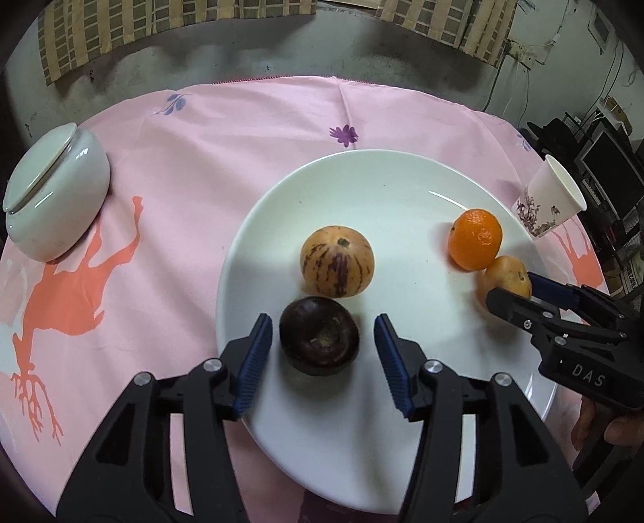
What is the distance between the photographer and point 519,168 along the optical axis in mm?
274

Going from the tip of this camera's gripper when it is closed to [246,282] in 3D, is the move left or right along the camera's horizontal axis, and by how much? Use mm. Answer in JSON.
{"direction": "left", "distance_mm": 40}

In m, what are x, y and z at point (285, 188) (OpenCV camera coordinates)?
(-0.023, -0.044, 0.156)

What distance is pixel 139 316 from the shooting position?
0.13m

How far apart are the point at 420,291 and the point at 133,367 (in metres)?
0.20

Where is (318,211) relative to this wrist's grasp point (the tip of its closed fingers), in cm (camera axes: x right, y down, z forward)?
(-0.2, -6.6, 4.1)

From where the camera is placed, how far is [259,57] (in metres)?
0.56

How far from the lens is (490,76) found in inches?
24.11

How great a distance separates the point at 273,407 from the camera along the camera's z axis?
103 millimetres

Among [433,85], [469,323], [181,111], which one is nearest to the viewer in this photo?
[469,323]

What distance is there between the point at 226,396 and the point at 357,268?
3.41 inches

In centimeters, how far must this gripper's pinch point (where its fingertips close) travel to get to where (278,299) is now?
2.9

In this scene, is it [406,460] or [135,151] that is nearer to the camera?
[406,460]

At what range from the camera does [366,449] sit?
106mm

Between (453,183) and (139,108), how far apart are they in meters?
0.40

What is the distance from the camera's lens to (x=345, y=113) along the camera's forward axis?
251mm

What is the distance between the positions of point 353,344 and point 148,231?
0.542ft

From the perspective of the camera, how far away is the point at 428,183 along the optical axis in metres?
0.20

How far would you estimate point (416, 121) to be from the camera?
272 millimetres

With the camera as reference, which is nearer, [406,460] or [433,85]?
[406,460]

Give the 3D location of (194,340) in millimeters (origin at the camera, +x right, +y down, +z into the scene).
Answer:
(-76, 50, 128)

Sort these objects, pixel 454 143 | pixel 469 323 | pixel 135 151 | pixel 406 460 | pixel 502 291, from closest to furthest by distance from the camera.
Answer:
pixel 406 460 < pixel 502 291 < pixel 469 323 < pixel 135 151 < pixel 454 143

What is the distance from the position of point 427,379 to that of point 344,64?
0.87 m

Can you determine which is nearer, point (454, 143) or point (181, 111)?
point (181, 111)

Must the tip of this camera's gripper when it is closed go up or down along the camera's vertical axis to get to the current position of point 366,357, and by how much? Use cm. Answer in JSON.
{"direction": "down", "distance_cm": 2.5}

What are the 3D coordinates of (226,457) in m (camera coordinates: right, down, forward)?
(-0.024, 0.051, 0.044)

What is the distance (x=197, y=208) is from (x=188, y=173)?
0.138 feet
